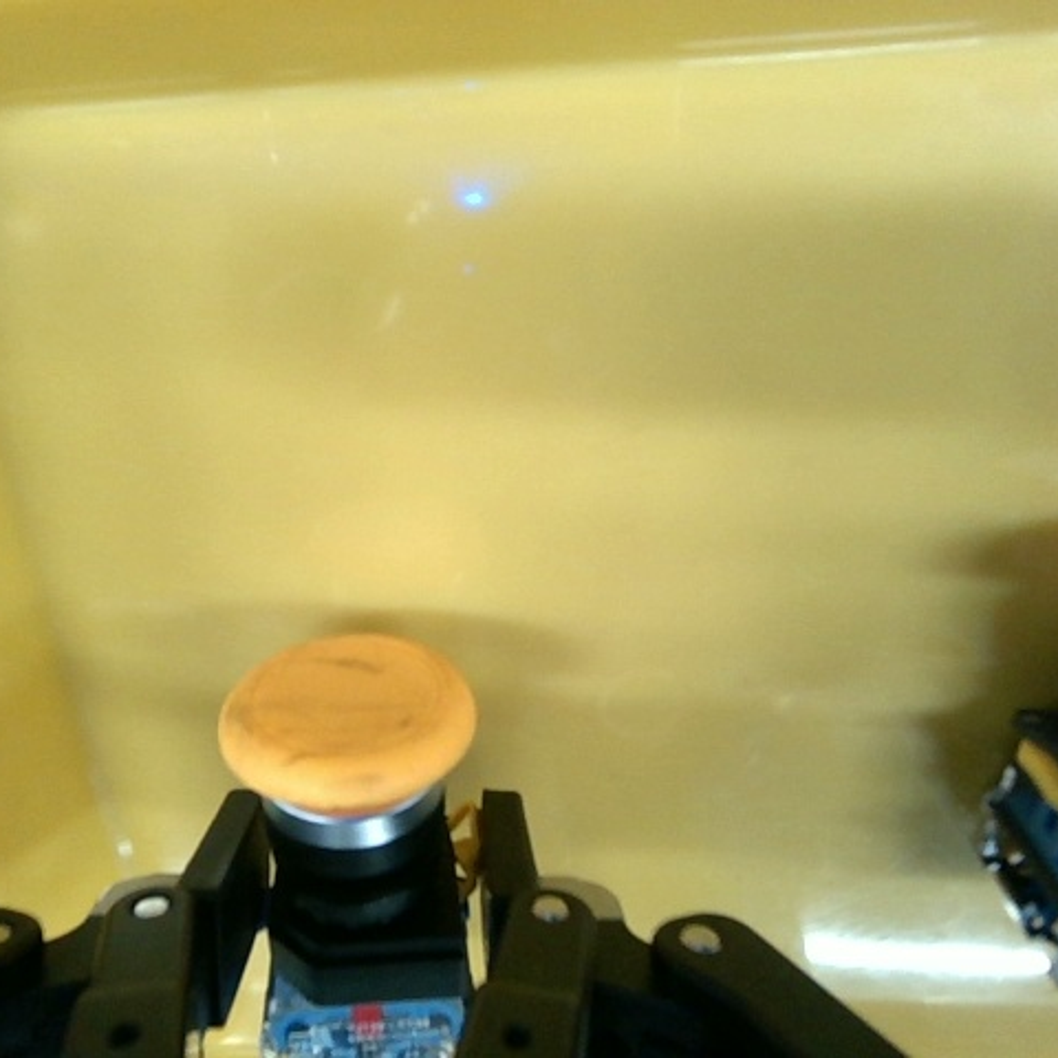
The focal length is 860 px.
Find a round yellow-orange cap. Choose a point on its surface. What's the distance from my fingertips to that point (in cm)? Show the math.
Where the fingertips would meet: at (379, 843), depth: about 16.4 cm
Round yellow-orange cap: at (344, 726), depth: about 12.5 cm
Ahead = object depth - fingertip depth = 12.5 - 16.4 = -3.9 cm
Right of the fingertips: about -0.2 cm
Down from the fingertips: about -3.1 cm
Distance = sqrt(ahead^2 + right^2 + down^2) = sqrt((-3.9)^2 + (-0.2)^2 + (-3.1)^2) = 5.0 cm
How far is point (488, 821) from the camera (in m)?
0.146
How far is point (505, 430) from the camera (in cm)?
14.3
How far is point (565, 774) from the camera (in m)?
0.172
